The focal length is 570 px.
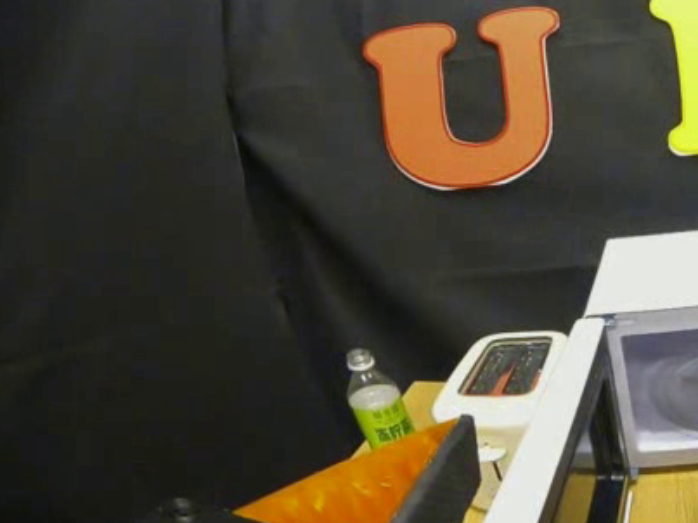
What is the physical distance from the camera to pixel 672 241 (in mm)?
571

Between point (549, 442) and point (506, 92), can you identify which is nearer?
point (549, 442)

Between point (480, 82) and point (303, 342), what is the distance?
57.1 centimetres

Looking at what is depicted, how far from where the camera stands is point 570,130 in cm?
72.9

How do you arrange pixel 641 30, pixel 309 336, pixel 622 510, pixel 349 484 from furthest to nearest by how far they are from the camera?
pixel 309 336 > pixel 641 30 > pixel 622 510 > pixel 349 484

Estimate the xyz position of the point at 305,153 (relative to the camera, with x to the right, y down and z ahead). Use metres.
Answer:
(-0.076, -0.189, 0.889)

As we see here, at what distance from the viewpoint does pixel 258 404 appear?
934 millimetres

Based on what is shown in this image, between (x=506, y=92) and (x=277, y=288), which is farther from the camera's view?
(x=277, y=288)

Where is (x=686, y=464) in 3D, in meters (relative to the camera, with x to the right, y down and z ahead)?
(0.324, 0.265, 0.479)

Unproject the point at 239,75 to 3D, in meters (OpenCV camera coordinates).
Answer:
(-0.211, -0.334, 0.902)

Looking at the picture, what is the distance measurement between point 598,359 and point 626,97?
0.500 metres

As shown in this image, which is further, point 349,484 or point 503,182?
point 503,182

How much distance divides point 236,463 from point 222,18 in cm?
83.6

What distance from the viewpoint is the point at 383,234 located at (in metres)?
0.875

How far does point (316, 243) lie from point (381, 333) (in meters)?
0.200

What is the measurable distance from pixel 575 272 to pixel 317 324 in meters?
0.456

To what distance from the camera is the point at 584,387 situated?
35.6 cm

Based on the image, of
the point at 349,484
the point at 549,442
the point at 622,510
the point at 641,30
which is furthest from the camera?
the point at 641,30

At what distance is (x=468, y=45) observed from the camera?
0.760 metres

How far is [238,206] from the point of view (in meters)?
0.906

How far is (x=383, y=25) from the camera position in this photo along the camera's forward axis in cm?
80.6

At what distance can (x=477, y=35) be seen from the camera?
75.2 centimetres

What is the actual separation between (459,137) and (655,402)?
0.505 m
